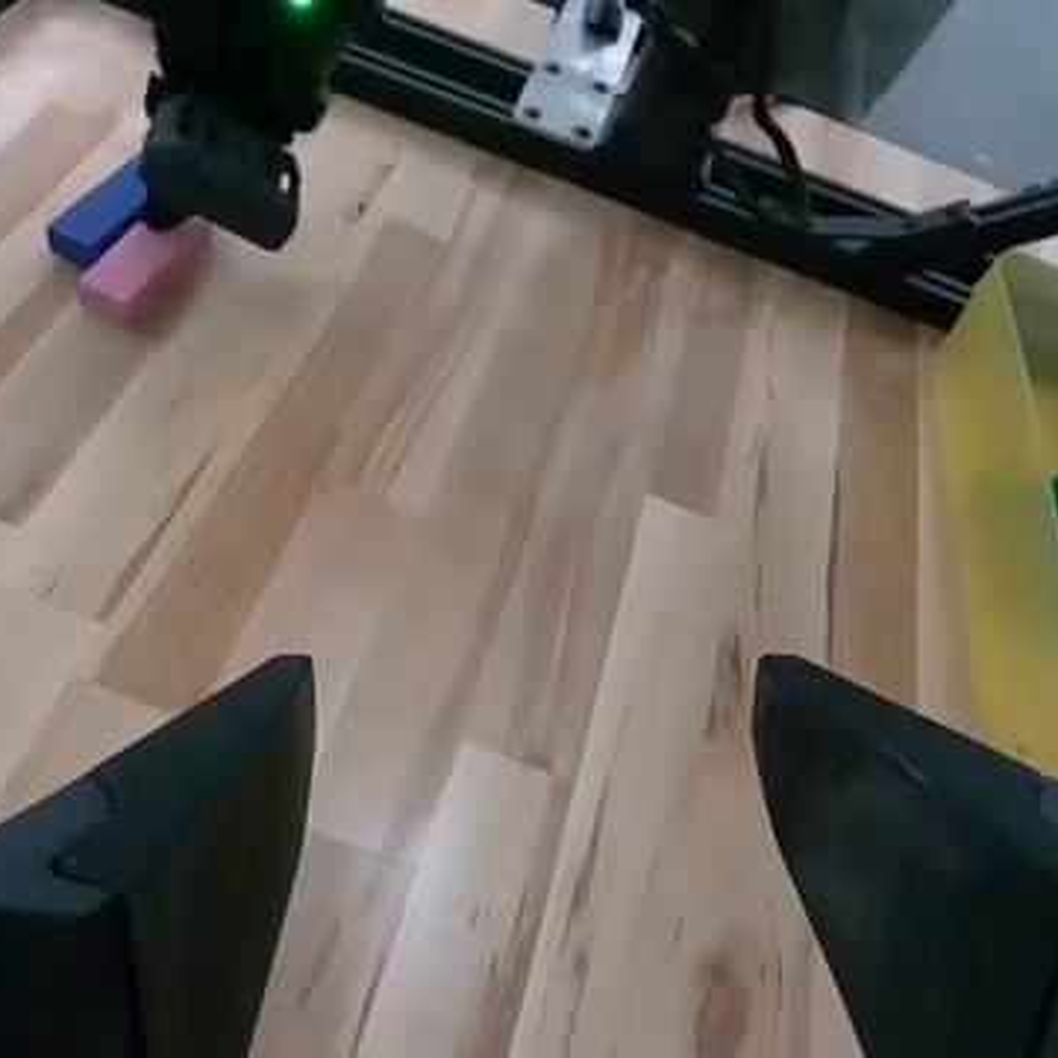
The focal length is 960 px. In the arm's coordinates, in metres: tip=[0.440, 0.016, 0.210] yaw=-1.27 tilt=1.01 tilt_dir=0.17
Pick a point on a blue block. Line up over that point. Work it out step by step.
Blue block: pixel (83, 233)
Going straight down, the gripper lands at: (343, 1036)
Error right in the picture ≈ -0.142 m
Error up in the picture ≈ 0.308 m
Picture right, in the arm's axes = (cos(yaw), sin(yaw)) = (cos(-1.27), sin(-1.27)) = (0.296, -0.955)
Picture up, in the arm's axes = (-sin(yaw), cos(yaw)) = (0.955, 0.296)
Move = error right × picture right + error up × picture up = -0.142 × (0.296, -0.955) + 0.308 × (0.955, 0.296) = (0.252, 0.227) m
Target = tip + move = (0.440, 0.016) + (0.252, 0.227) = (0.692, 0.243) m
Length of the move = √(0.252² + 0.227²) = 0.339 m
Lined up already (within 0.02 m)? 0.339 ≥ 0.02, so no
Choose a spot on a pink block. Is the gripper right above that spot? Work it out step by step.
Pink block: pixel (142, 268)
Going straight down, the gripper lands at: (343, 1036)
Error right in the picture ≈ -0.114 m
Error up in the picture ≈ 0.293 m
Picture right, in the arm's axes = (cos(yaw), sin(yaw)) = (cos(-1.27), sin(-1.27)) = (0.296, -0.955)
Picture up, in the arm's axes = (-sin(yaw), cos(yaw)) = (0.955, 0.296)
Move = error right × picture right + error up × picture up = -0.114 × (0.296, -0.955) + 0.293 × (0.955, 0.296) = (0.246, 0.196) m
Target = tip + move = (0.440, 0.016) + (0.246, 0.196) = (0.686, 0.212) m
Length of the move = √(0.246² + 0.196²) = 0.315 m
Lined up (within 0.02 m)? 0.315 ≥ 0.02, so no
